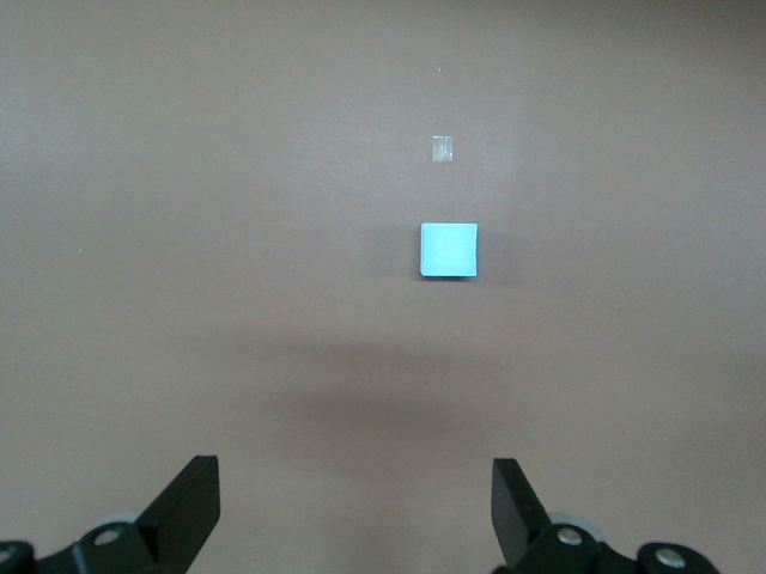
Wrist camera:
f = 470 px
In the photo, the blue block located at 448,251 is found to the right of the gripper.
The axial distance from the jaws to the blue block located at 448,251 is 38cm.
